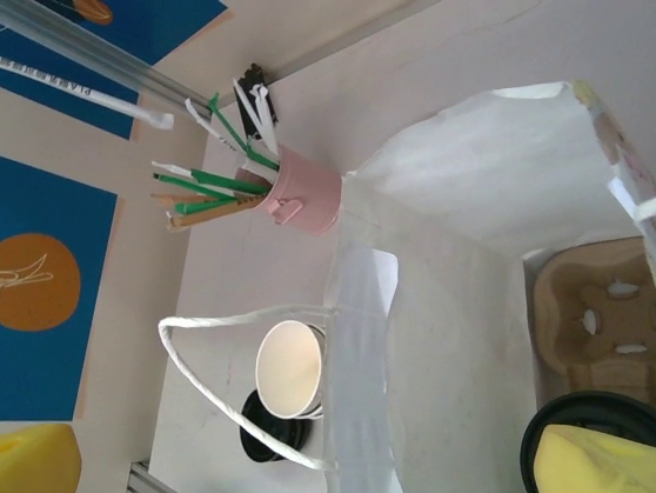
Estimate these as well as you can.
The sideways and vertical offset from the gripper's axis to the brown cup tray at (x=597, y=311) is 24 cm to the right and 12 cm down.
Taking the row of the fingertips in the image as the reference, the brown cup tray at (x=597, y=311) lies above it.
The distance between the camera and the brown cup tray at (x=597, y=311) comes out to 37 cm.
